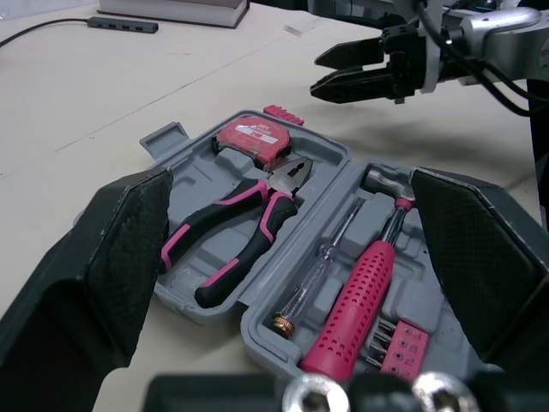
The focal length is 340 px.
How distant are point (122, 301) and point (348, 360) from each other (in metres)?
0.13

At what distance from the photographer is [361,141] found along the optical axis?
365 mm

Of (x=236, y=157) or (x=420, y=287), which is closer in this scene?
(x=420, y=287)

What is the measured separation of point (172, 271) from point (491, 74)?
307mm

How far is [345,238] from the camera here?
22.8 cm

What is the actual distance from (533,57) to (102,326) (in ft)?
1.17

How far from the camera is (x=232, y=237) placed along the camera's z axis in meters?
0.23

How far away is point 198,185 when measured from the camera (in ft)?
0.89

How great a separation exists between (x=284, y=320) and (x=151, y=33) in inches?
24.67

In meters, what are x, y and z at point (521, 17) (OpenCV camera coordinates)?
(0.206, -0.158, 0.276)

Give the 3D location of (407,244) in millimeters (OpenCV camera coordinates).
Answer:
(94, 27, 236)

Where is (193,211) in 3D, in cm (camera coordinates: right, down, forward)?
(-6.1, 0.4, 25.0)

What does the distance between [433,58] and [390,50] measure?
0.04 m

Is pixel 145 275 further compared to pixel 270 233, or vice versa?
pixel 270 233

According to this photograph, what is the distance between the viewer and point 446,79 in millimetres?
301

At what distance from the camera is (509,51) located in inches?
10.83

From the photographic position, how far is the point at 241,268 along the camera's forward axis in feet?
0.66

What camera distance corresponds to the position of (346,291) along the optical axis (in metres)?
0.20

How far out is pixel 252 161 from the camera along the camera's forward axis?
0.28 metres

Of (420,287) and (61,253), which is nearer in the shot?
(61,253)

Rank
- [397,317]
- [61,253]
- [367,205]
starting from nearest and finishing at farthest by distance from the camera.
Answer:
[61,253]
[397,317]
[367,205]

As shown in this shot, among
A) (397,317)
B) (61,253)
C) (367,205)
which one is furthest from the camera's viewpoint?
(367,205)

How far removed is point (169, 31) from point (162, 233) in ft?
2.21
